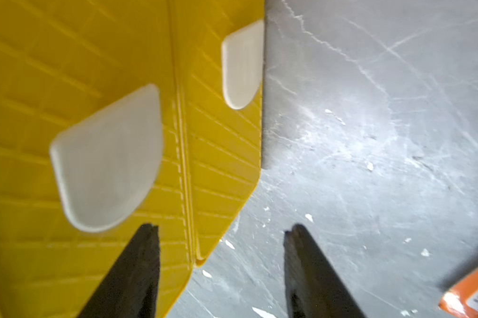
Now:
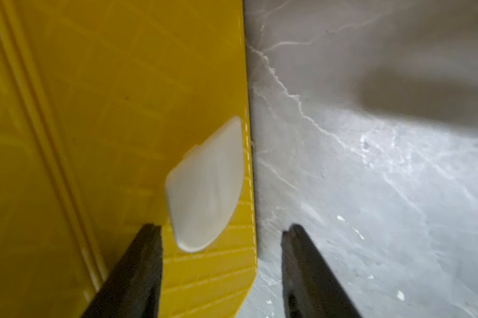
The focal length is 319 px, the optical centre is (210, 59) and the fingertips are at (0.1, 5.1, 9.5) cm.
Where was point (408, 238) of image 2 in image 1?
[375, 116]
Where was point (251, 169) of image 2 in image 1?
[262, 83]
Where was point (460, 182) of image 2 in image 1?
[408, 62]
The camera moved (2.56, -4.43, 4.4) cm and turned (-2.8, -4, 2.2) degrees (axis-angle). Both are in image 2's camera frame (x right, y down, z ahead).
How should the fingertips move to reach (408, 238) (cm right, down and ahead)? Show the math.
In image 1: (375, 116)
Lens distortion: small
With the camera's turn undone = (375, 116) rotated by (2.8, 4, -2.2) degrees = (405, 95)
Shift in y = 95 − 238 = -143 px
Pixels from centre = 95 − 59 = 36 px
Depth = (focal length × move down − pixels from centre × move ahead) / shift = (319 × (-4.43) − 36 × 4.4) / (-143) = (-1413.17 − 158.4) / (-143) = -1571.57 / (-143) = 11.0 cm
Right of the camera ≈ 6.8 cm
Down from the camera ≈ 5.8 cm
Offset = (right, down, depth) − fingertips = (6.8, 5.8, 11.0) − (0.1, 5.1, 9.5) = (6.7, 0.7, 1.5) cm
Would closing now pinch that exact spot? no
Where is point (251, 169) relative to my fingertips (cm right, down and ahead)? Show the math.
In image 1: (262, 83)
Lens distortion: small
With the camera's turn undone = (262, 83) rotated by (2.8, 4, -2.2) degrees = (286, 65)
Shift in y = 65 − 169 = -104 px
Pixels from centre = 65 − 59 = 6 px
Depth = (focal length × move down − pixels from centre × move ahead) / shift = (319 × (-4.43) − 6 × 4.4) / (-104) = (-1413.17 − 26.4) / (-104) = -1439.57 / (-104) = 13.8 cm
Right of the camera ≈ 1.8 cm
Down from the camera ≈ 4.4 cm
Offset = (right, down, depth) − fingertips = (1.8, 4.4, 13.8) − (0.1, 5.1, 9.5) = (1.7, -0.7, 4.3) cm
Would closing now pinch that exact spot? no
